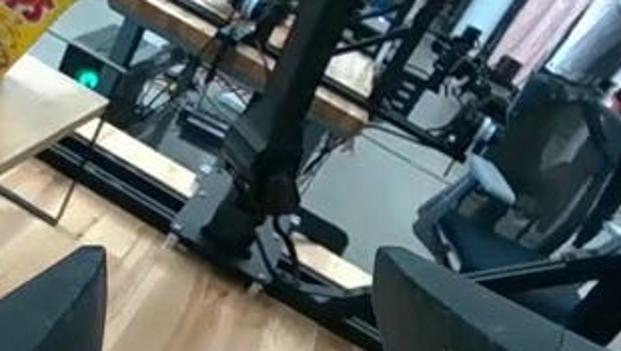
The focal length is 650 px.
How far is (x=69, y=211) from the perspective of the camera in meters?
0.674

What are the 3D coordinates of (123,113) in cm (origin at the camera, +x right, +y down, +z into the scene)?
(-67.7, -22.4, 226.7)

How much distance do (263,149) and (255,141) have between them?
16mm

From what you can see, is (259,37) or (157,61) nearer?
(259,37)

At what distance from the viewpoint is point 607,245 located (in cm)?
71.4

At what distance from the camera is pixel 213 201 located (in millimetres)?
813

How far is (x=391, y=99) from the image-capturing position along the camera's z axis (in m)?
2.143

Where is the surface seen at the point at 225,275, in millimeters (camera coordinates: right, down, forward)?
(-99, 114, 740)

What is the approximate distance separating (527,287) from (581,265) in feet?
0.182

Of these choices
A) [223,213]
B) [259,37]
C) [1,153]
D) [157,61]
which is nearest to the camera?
[1,153]

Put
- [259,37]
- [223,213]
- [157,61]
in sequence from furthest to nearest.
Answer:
[157,61]
[259,37]
[223,213]

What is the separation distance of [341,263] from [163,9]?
3.624 ft

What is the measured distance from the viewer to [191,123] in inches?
108.75

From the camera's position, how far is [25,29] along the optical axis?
0.469 meters

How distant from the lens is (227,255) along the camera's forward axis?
0.735m

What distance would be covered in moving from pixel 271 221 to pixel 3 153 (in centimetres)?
42.0

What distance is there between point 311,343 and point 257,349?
0.081 metres

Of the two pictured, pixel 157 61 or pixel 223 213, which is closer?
pixel 223 213

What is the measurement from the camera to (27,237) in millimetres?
598

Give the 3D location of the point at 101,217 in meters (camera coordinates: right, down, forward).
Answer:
(-0.235, 0.047, 0.702)

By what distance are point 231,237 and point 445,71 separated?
1.596 meters

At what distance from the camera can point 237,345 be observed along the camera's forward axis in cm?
64.4

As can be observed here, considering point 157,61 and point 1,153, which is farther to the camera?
point 157,61
